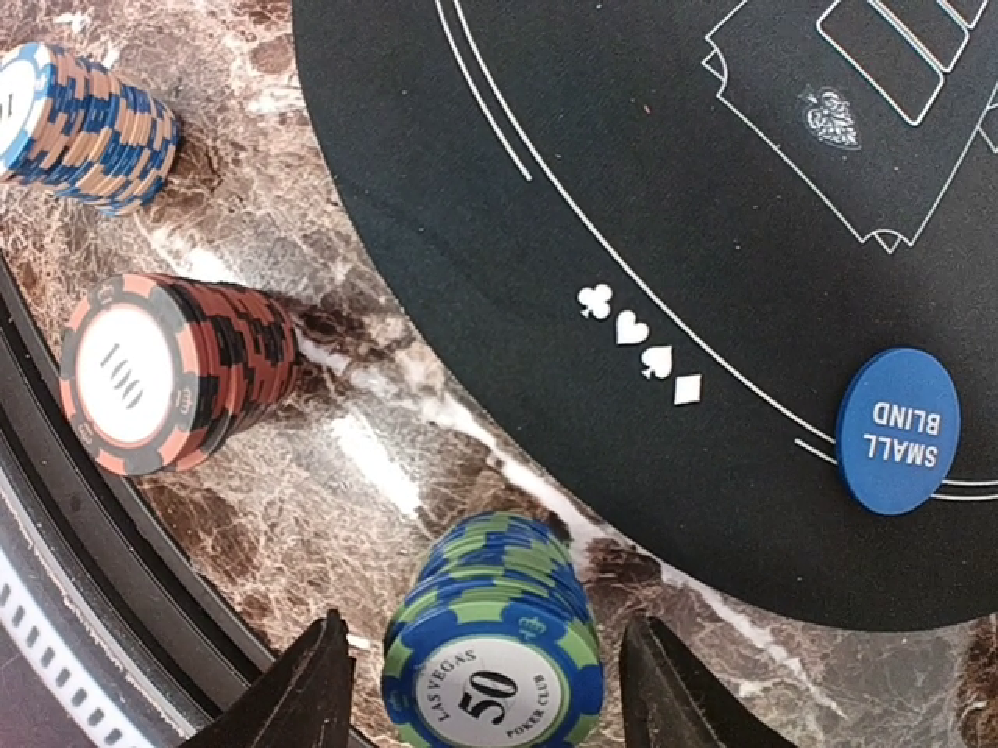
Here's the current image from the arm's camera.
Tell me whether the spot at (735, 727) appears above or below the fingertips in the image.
below
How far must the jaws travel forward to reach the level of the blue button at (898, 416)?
1.6 inches
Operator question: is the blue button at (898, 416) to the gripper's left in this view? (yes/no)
no
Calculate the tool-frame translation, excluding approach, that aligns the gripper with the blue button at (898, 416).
right by 4.6 inches, up by 1.0 inches
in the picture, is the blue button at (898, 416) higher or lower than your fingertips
higher
